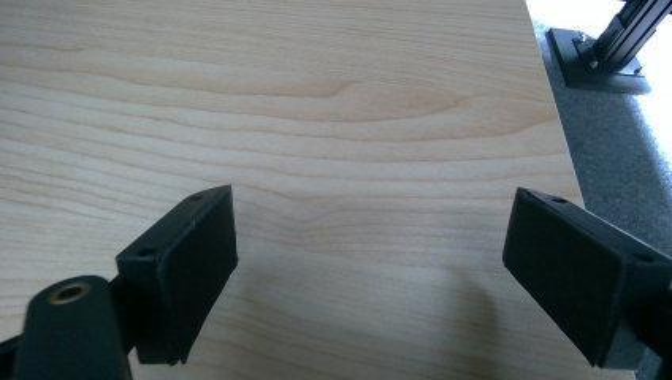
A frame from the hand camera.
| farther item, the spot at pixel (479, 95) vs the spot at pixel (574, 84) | the spot at pixel (574, 84) |
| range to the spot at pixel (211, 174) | 129 mm |
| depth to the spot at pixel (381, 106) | 150 mm |
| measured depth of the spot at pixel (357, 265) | 111 mm |
